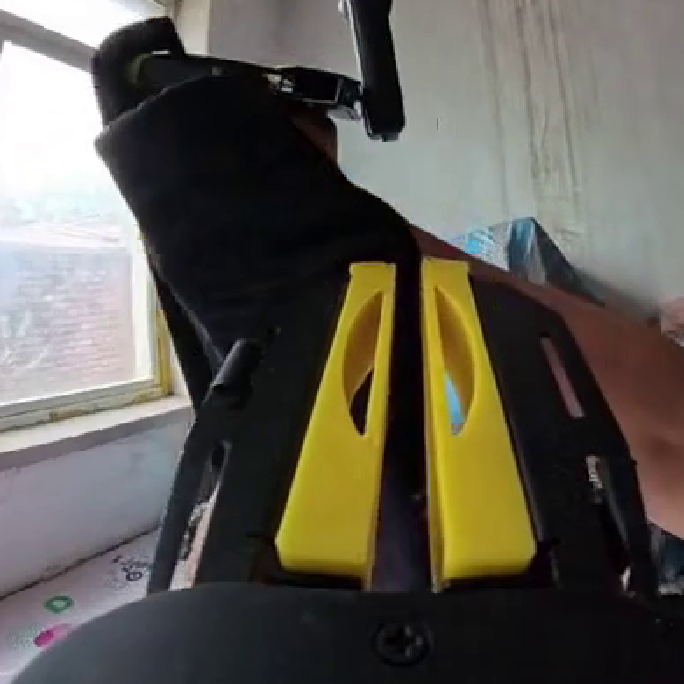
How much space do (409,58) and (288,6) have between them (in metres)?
0.938

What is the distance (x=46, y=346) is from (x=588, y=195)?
2.295 metres

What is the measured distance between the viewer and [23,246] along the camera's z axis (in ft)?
5.259

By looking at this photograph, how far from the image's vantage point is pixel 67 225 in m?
1.757

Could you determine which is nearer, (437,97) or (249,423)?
(249,423)

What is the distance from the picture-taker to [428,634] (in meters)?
0.053

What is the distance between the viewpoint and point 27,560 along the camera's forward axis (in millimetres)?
1389

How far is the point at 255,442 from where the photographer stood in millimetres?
81

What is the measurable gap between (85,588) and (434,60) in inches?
104.33

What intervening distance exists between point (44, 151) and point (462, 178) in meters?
1.792

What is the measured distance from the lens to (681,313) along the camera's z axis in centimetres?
165.6

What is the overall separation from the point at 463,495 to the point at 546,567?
0.054 feet

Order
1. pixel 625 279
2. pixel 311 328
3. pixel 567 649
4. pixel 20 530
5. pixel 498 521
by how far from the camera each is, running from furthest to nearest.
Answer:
pixel 625 279, pixel 20 530, pixel 311 328, pixel 498 521, pixel 567 649

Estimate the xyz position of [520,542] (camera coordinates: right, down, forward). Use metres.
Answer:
(0.025, 0.030, 0.066)

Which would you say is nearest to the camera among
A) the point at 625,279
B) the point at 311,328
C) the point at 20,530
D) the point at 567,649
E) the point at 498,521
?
the point at 567,649

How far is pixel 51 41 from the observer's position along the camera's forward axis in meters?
1.559

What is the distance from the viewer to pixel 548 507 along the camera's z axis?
6.9cm

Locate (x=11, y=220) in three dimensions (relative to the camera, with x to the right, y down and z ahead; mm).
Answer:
(-1212, -397, 1544)

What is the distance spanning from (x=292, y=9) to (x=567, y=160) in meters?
1.837

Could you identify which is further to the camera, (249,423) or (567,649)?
(249,423)

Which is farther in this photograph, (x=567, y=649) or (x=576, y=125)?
(x=576, y=125)

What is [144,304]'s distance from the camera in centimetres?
210.2

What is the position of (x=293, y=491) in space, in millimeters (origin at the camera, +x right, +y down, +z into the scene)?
(-8, 23, 75)
